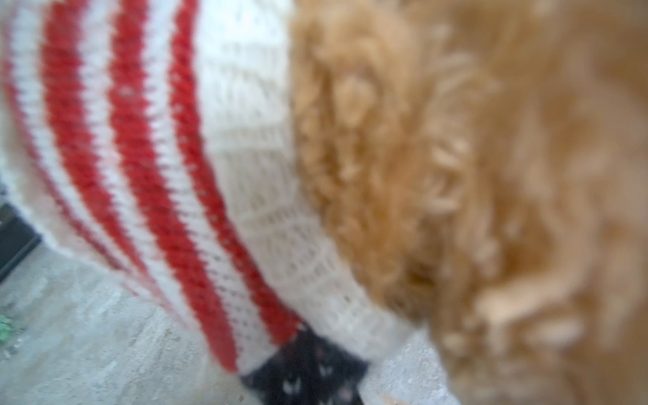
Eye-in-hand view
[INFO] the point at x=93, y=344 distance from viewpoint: 22.4 centimetres.
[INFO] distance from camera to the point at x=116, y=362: 21.3 centimetres.
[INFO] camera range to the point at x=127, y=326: 22.9 centimetres.
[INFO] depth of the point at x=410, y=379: 18.0 centimetres.
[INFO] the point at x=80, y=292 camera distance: 25.5 centimetres.
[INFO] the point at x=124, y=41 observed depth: 5.0 centimetres.
